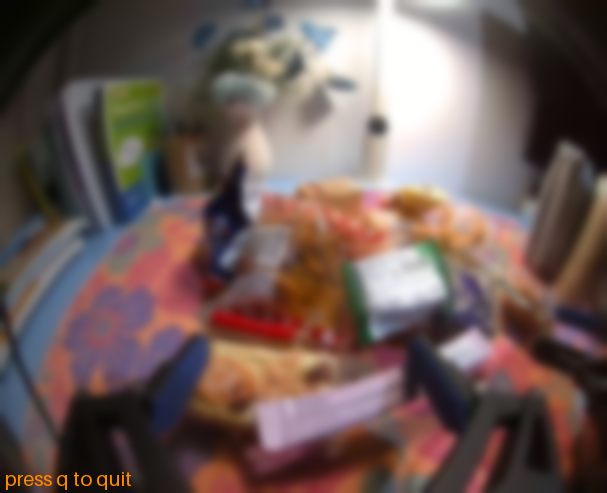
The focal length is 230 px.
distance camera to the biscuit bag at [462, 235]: 19.8 centimetres.
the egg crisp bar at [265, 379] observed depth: 10.6 centimetres.
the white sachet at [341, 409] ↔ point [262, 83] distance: 38.2 centimetres.
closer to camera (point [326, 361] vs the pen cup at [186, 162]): Point [326, 361].
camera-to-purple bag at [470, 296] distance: 13.2 centimetres.
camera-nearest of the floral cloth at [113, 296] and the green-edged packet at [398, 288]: The green-edged packet.
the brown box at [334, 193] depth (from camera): 24.9 centimetres.
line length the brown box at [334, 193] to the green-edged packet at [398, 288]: 14.9 centimetres.
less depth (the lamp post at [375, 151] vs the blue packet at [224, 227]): The blue packet.
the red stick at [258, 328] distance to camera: 12.7 centimetres.
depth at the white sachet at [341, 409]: 8.9 centimetres.
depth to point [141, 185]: 34.6 centimetres.
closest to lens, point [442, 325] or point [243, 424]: Point [243, 424].
